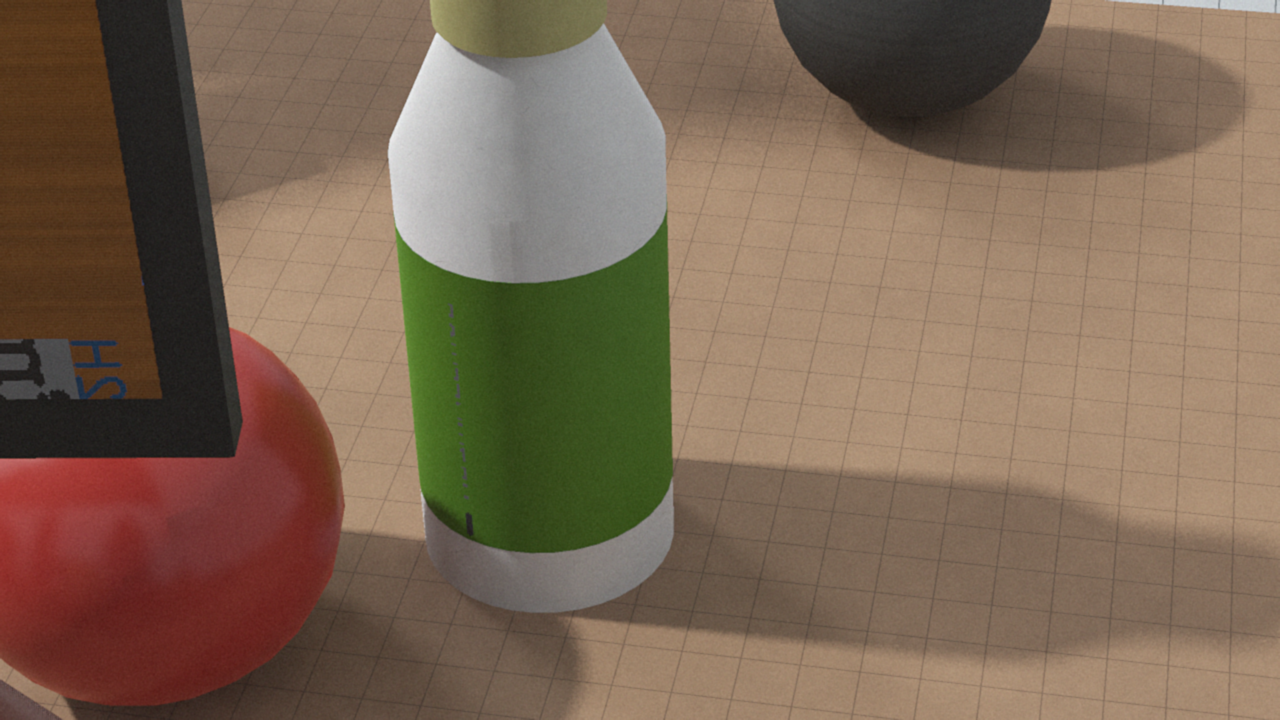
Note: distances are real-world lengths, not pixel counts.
Give an estimate of the distance between pixel (x=683, y=359) and pixel (x=624, y=339). Reply in plain English.
Answer:
From pixel (x=683, y=359) to pixel (x=624, y=339) it is 95 mm.
From the camera, how far is pixel (x=683, y=359)? Reply in plain English.
Answer:
From where the picture was taken, pixel (x=683, y=359) is about 562 mm away.
How far off is pixel (x=169, y=547) from whoever took this picture? Reply in plain English.
Answer:
The depth at pixel (x=169, y=547) is 441 mm.
From the camera, how far is pixel (x=1177, y=590)? Reply in plain English.
Answer:
By my estimate, pixel (x=1177, y=590) is 500 mm from the camera.
Looking at this photo, what's the depth of pixel (x=243, y=514)? Reply in plain English.
Answer:
The range from the camera to pixel (x=243, y=514) is 447 mm.
What is the true 3D distance from pixel (x=494, y=503) to pixel (x=243, y=514)? Reply in plain English.
Answer:
The distance separating pixel (x=494, y=503) and pixel (x=243, y=514) is roughly 55 mm.
What depth would a depth sensor at the camera report for pixel (x=624, y=339)? Reply in plain English.
Answer:
Pixel (x=624, y=339) sits 469 mm from the camera.
